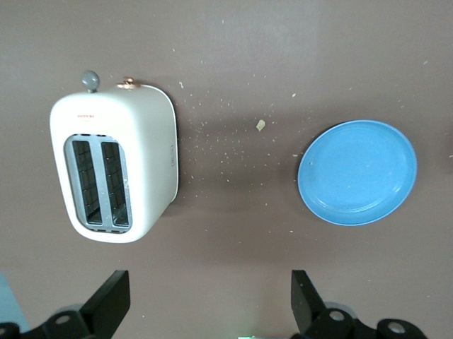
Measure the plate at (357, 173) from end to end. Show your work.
Real size ~ 19.8 cm
Edge pixels: (298, 173), (416, 173)
Size in pixels = 416 - 298 = 118 px
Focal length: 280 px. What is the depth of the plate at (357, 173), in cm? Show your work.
Depth = focal length * real size / size in pixels = 280 * 19.8 / 118 = 47.0 cm
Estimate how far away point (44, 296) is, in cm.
70.4
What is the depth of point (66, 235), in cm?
62.6
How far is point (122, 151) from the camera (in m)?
0.361
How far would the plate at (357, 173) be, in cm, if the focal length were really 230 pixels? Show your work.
Depth = focal length * real size / size in pixels = 230 * 19.8 / 118 = 38.6 cm
